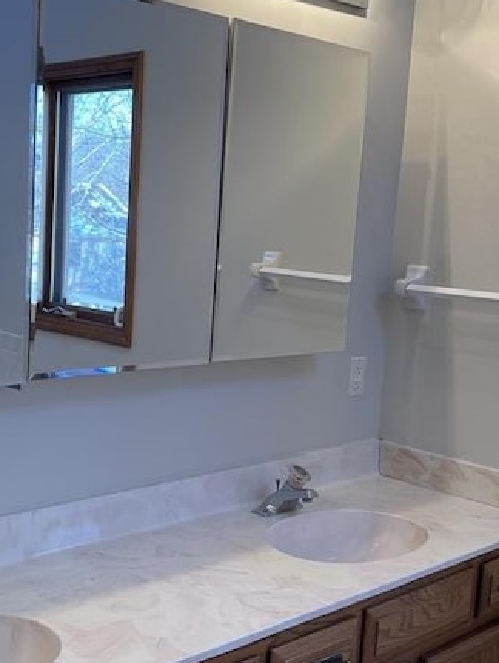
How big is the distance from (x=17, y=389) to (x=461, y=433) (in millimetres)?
1300

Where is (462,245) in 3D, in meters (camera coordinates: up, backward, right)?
(0.23, -2.61, 0.57)

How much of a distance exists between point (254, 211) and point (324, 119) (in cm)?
32

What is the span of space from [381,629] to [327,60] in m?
1.33

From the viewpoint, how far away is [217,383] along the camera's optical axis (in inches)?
90.2

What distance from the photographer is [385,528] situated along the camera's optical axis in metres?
2.42

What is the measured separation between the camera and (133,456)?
2115 mm

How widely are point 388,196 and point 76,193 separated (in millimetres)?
1120

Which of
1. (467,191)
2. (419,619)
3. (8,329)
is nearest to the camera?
(8,329)

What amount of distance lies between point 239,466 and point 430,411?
0.64 meters

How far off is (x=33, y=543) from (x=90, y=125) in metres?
0.85

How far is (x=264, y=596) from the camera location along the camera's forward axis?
182cm

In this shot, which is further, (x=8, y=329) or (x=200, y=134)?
(x=200, y=134)

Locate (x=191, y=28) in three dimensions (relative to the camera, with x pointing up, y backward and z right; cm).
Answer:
(65, -204, -12)

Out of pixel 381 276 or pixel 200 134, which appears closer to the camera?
pixel 200 134

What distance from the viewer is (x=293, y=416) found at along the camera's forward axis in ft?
8.25

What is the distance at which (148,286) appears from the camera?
2.03 metres

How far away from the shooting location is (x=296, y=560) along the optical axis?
6.65 feet

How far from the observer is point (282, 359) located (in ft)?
8.05

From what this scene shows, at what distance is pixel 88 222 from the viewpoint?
190cm

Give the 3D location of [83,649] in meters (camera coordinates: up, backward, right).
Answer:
(-0.51, -1.53, -0.27)

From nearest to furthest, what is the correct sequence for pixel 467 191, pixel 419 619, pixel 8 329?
pixel 8 329
pixel 419 619
pixel 467 191

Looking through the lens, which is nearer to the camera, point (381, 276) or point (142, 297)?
point (142, 297)
